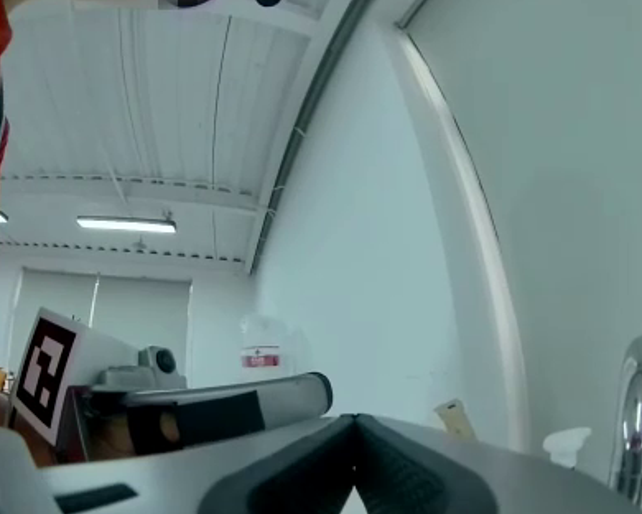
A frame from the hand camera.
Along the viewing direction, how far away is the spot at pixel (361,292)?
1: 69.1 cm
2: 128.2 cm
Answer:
1
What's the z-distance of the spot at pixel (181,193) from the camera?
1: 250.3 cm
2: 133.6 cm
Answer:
1
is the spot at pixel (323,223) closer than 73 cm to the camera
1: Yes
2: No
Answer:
2
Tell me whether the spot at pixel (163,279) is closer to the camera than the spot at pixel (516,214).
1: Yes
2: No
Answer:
2
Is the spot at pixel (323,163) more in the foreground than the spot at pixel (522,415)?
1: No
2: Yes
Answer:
1
